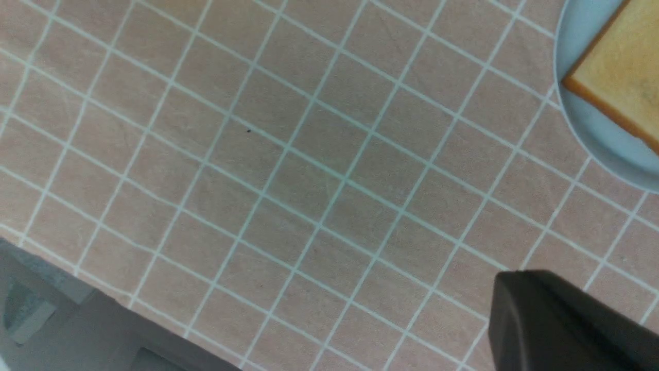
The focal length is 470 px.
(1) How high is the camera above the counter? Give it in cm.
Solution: Approx. 34.3 cm.
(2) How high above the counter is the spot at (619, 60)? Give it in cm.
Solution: Approx. 1.9 cm.
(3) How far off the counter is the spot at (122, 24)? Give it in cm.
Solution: Approx. 0.0 cm.
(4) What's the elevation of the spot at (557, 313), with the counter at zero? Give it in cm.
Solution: Approx. 26.1 cm.
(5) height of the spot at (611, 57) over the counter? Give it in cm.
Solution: Approx. 1.9 cm.
